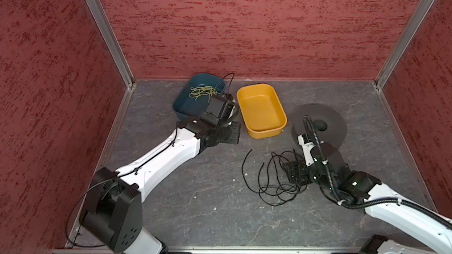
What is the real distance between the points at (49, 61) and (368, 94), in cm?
121.5
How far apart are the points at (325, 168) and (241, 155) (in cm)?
41.0
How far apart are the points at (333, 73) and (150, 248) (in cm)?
101.8
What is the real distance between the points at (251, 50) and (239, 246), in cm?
74.7
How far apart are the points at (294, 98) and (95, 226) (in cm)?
89.5
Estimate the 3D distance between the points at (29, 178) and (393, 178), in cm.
113.1
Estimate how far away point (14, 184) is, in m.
0.65
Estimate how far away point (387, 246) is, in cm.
64.1
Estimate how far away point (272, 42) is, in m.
1.10
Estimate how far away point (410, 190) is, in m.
0.92
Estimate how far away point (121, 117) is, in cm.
114.3
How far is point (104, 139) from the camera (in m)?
1.08
